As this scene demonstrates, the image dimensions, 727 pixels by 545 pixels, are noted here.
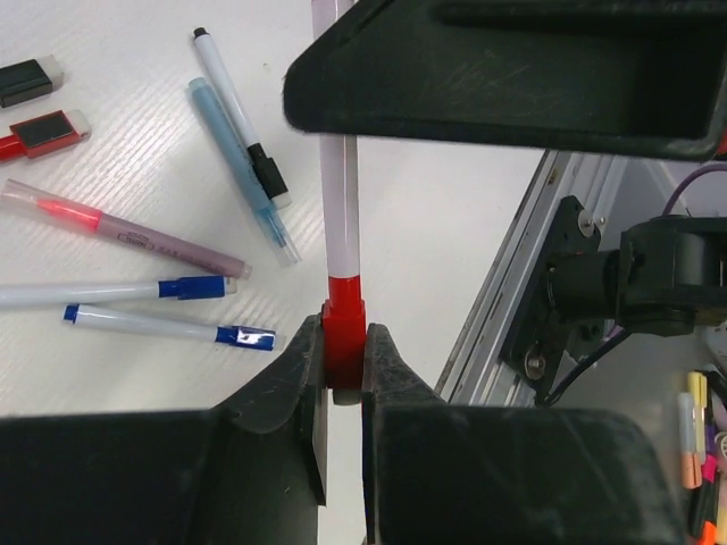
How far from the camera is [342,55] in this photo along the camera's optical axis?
0.088 metres

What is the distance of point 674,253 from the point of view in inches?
12.41

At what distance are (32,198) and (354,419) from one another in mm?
212

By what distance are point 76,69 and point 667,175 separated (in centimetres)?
67.2

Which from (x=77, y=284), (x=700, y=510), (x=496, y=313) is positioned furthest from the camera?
(x=700, y=510)

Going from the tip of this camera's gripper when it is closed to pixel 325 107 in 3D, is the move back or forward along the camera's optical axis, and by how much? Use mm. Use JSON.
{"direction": "back", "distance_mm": 59}

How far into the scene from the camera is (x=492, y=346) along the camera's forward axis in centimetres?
37.9

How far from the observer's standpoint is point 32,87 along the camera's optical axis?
0.201 metres

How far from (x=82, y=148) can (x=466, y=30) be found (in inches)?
8.27

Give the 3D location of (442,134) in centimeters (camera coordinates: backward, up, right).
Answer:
(-9.0, 2.9, 1.5)

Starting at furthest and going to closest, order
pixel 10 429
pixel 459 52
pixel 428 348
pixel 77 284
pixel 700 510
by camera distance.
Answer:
pixel 700 510 > pixel 428 348 > pixel 77 284 > pixel 459 52 > pixel 10 429

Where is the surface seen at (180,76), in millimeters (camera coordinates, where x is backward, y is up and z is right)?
(-249, 114, -105)

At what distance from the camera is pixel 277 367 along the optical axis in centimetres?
10.0

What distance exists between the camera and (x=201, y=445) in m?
0.035

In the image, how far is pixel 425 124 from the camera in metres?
0.090

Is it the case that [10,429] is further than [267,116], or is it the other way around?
[267,116]

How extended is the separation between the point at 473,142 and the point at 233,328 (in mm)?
195

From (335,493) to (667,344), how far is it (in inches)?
19.74

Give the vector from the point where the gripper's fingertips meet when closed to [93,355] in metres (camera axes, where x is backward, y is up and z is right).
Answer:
(-0.066, -0.022, -0.128)

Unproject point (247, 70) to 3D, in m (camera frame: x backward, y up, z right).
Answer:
(-0.272, 0.128, -0.074)

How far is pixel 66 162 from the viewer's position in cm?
21.5

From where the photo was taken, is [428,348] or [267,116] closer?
[267,116]

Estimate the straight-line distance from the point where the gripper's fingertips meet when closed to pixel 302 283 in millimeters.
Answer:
140

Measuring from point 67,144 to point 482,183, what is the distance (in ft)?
1.003

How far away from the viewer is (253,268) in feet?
0.874

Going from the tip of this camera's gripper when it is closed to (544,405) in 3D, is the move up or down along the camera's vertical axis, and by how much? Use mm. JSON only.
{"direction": "down", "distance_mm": 99}
